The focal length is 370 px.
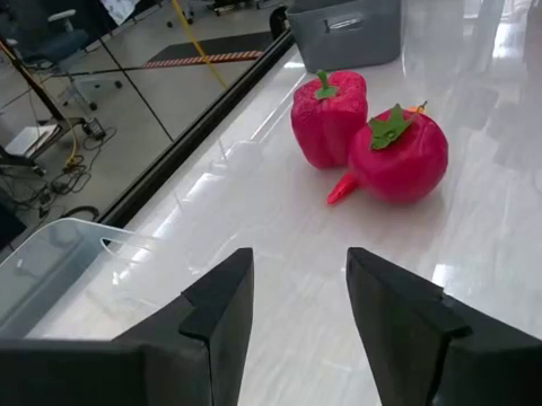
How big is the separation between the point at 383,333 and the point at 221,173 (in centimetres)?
34.3

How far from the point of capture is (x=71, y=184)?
2.616 metres

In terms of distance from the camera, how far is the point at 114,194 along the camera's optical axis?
231.5 cm

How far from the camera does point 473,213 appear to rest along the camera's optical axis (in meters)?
0.270

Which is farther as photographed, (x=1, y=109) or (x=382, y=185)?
(x=1, y=109)

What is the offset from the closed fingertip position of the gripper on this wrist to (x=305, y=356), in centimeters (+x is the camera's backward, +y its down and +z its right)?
(-12.1, 7.7, 1.3)

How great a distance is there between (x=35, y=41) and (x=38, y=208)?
1788 mm

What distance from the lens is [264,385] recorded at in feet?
0.738

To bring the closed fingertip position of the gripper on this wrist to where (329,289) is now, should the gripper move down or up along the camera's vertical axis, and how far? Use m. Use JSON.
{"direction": "down", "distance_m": 0.041}

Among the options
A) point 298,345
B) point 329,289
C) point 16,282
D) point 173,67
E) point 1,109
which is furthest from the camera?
point 173,67

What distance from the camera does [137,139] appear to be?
280.2cm

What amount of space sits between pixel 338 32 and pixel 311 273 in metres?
0.329

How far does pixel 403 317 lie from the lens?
0.071 m

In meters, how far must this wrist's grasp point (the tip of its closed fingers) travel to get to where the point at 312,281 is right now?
0.167

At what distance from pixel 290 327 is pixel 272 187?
5.99 inches

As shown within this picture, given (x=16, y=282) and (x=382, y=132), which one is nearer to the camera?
(x=382, y=132)

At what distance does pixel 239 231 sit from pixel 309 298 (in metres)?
0.100

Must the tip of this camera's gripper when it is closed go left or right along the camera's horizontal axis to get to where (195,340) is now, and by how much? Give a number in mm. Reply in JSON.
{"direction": "left", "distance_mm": 21}

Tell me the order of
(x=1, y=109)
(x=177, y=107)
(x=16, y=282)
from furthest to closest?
(x=1, y=109) > (x=177, y=107) > (x=16, y=282)

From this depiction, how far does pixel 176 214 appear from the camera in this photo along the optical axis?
1.245 ft

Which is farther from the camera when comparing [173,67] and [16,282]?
[173,67]

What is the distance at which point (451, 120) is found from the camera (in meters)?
0.355

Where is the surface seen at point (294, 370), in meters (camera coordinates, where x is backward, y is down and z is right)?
(-0.227, 0.105, 0.014)

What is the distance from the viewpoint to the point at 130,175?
2436mm

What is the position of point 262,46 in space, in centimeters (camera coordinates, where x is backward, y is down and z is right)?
(-332.5, -141.7, -7.8)

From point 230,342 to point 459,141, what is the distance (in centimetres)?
32.3

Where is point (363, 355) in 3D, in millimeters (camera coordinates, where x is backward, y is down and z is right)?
(-221, 93, 56)
